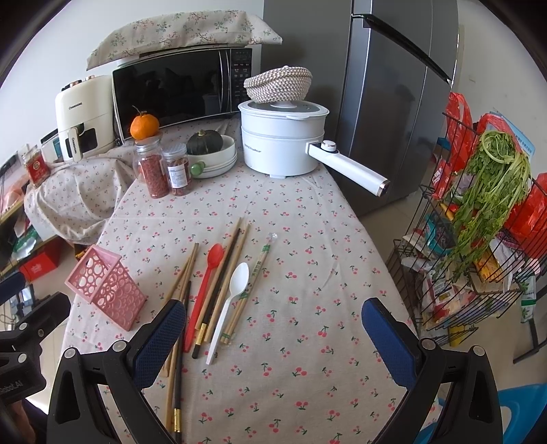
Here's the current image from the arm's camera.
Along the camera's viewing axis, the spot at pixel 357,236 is 0.40m out.
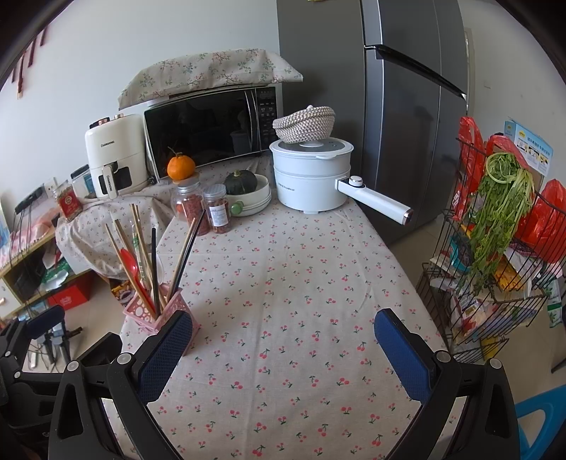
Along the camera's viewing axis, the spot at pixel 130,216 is 0.61m out.
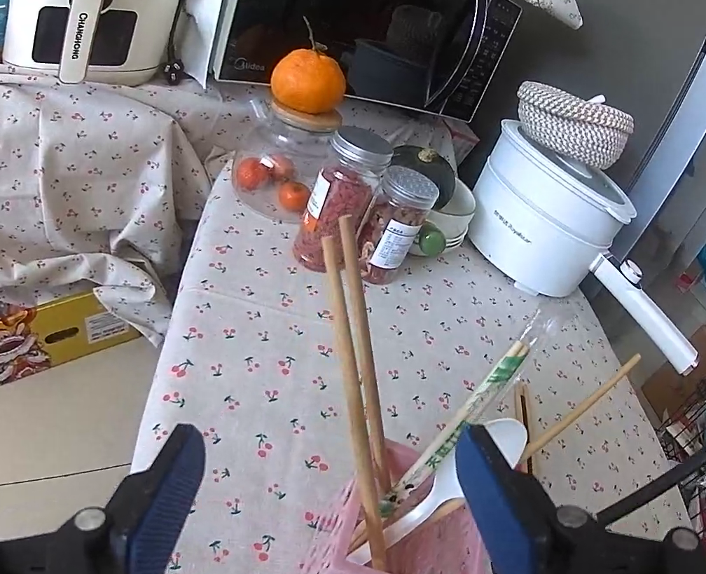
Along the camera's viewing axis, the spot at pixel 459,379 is 0.41m out.
